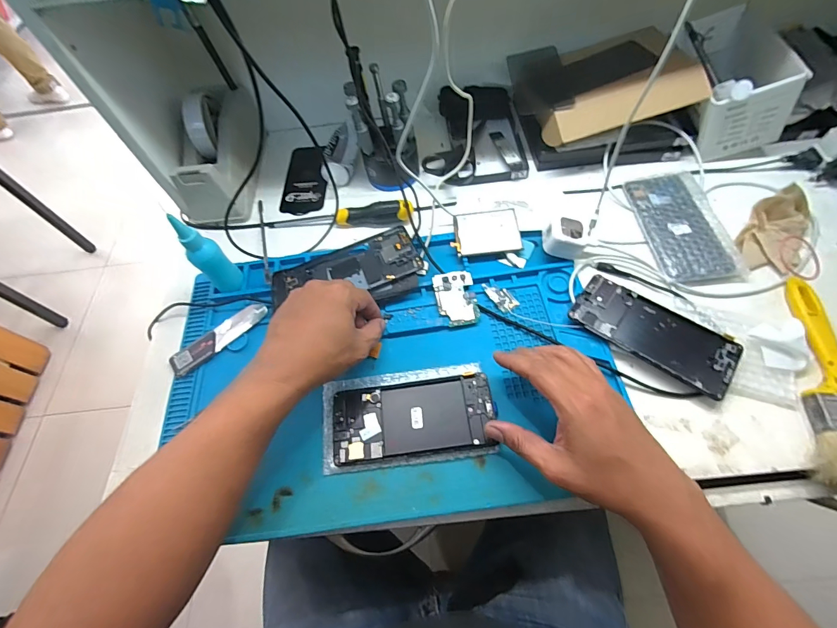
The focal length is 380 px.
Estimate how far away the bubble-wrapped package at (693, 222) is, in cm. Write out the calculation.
Endpoints: (656, 176), (710, 284)
True size ≈ 15.1 cm
Apparent size = sqrt((710 - 656)^2 + (284 - 176)^2) = 121 px
Distance = focal length * true size / apparent size = 380 * 15.1 / 121 = 47.4 cm
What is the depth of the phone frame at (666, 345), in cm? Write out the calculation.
Endpoints: (576, 296), (734, 376)
True size ≈ 19.0 cm
Apparent size = sqrt((734 - 576)^2 + (376 - 296)^2) = 177 px
Distance = focal length * true size / apparent size = 380 * 19.0 / 177 = 40.8 cm
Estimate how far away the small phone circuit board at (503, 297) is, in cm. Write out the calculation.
Endpoints: (484, 284), (511, 312)
True size ≈ 4.6 cm
Apparent size = sqrt((511 - 484)^2 + (312 - 284)^2) = 39 px
Distance = focal length * true size / apparent size = 380 * 4.6 / 39 = 44.8 cm
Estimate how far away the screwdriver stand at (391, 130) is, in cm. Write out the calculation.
Endpoints: (371, 64), (395, 191)
True size ≈ 17.4 cm
Apparent size = sqrt((395 - 371)^2 + (191 - 64)^2) = 129 px
Distance = focal length * true size / apparent size = 380 * 17.4 / 129 = 51.3 cm
